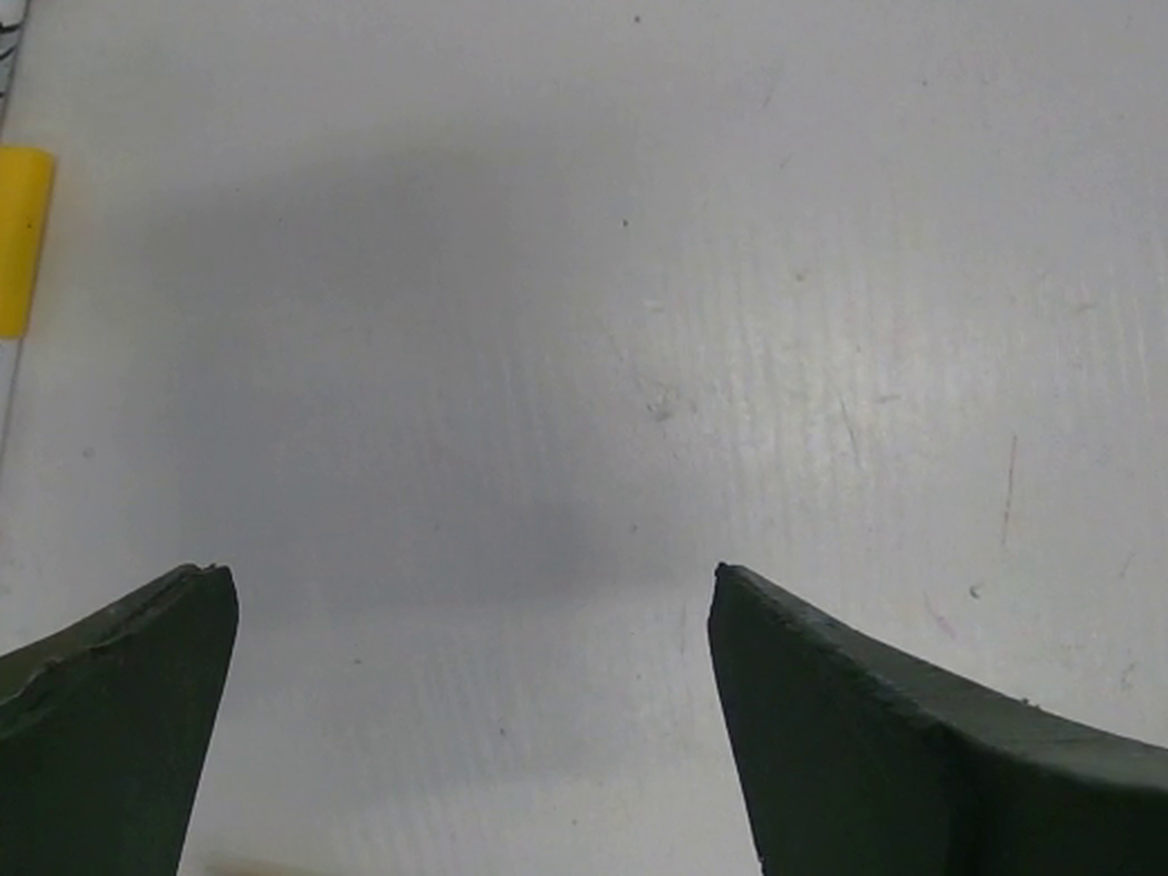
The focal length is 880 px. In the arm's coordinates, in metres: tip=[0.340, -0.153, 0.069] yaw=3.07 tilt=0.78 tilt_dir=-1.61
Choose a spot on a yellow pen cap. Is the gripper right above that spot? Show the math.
Yellow pen cap: at (21, 173)
Going straight down, the gripper lands at: (478, 534)
Gap right in the image ≈ -0.099 m
Gap up in the image ≈ 0.080 m
Image right, in the arm's axes = (cos(yaw), sin(yaw)) = (cos(3.07), sin(3.07)) = (-0.997, 0.072)
Image up, in the arm's axes = (-sin(yaw), cos(yaw)) = (-0.072, -0.997)
Move = gap right · image right + gap up · image up = -0.099 · (-0.997, 0.072) + 0.080 · (-0.072, -0.997) = (0.093, -0.087) m
Goal = tip + move = (0.340, -0.153) + (0.093, -0.087) = (0.433, -0.240) m
Distance to move = √(0.093² + (-0.087)²) = 0.127 m
Lined up (within 0.02 m)? 0.127 ≥ 0.02, so no
